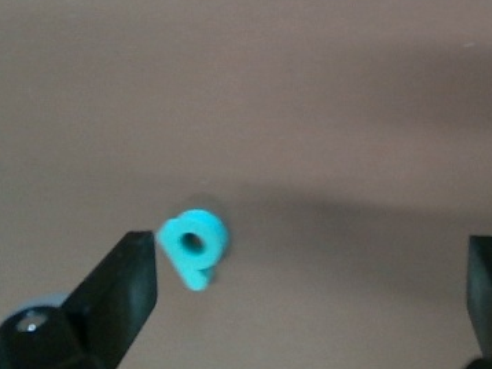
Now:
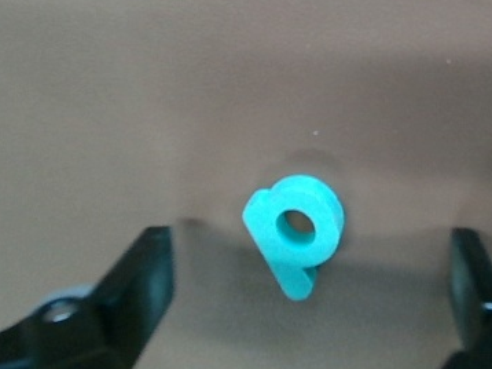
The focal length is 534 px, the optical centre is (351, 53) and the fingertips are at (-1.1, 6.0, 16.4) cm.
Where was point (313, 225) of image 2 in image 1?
[204, 243]
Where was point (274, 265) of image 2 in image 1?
[178, 267]
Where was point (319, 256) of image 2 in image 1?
[209, 262]
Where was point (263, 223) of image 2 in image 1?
[170, 241]
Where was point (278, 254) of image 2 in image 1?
[180, 260]
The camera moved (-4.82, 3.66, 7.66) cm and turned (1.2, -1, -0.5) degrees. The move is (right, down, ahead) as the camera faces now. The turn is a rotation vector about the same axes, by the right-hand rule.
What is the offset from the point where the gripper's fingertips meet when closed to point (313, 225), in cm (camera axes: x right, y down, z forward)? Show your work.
In image 1: (204, 243)
Lens distortion: small
With the camera's turn undone = (204, 243) rotated by (-1.2, 1, 0.5) degrees = (211, 254)
Parallax in x = 211 - 313 = -102 px
Pixels from centre = 211 - 351 = -140 px
Depth = (focal length * move right - pixels from centre * move ahead) / parallax = (534 * (-4.82) - (-140) * 7.66) / (-102) = (-2573.88 - (-1072.4)) / (-102) = -1501.48 / (-102) = 14.7 cm
Right of the camera = (x - centre x) * depth / focal length = (313 - 351) * 14.7 / 534 = -1.0 cm
Down from the camera = (y - centre y) * depth / focal length = (225 - 53) * 14.7 / 534 = 4.7 cm
Offset = (right, down, depth) - fingertips = (-1.0, 4.7, 14.7) - (-1.1, 6.0, 16.4) = (0.1, -1.3, -1.7) cm
Would closing now pinch that exact spot? maybe
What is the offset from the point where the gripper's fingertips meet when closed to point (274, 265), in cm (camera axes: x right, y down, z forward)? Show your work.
In image 1: (178, 267)
Lens distortion: small
With the camera's turn undone = (178, 267) rotated by (-1.2, 1, 0.5) degrees = (185, 277)
Parallax in x = 185 - 274 = -89 px
Pixels from centre = 185 - 351 = -166 px
Depth = (focal length * move right - pixels from centre * move ahead) / parallax = (534 * (-4.82) - (-166) * 7.66) / (-89) = (-2573.88 - (-1271.56)) / (-89) = -1302.32 / (-89) = 14.6 cm
Right of the camera = (x - centre x) * depth / focal length = (274 - 351) * 14.6 / 534 = -2.1 cm
Down from the camera = (y - centre y) * depth / focal length = (265 - 53) * 14.6 / 534 = 5.8 cm
Offset = (right, down, depth) - fingertips = (-2.1, 5.8, 14.6) - (-1.1, 6.0, 16.4) = (-1.0, -0.2, -1.8) cm
Would closing now pinch that exact spot? yes
